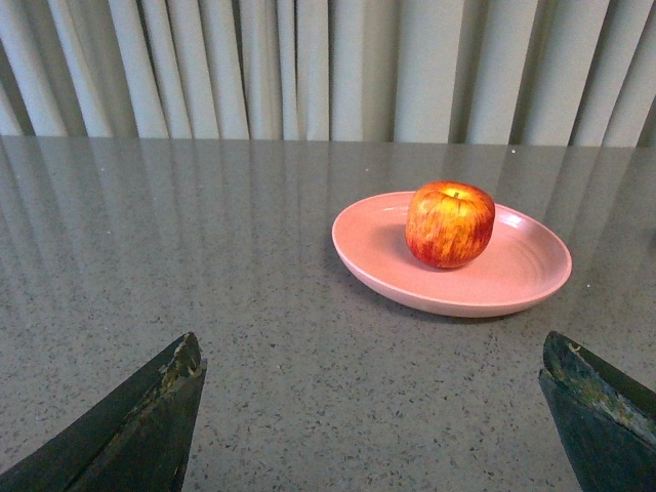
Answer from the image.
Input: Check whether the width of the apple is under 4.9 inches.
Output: yep
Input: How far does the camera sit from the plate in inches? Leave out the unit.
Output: 13.7
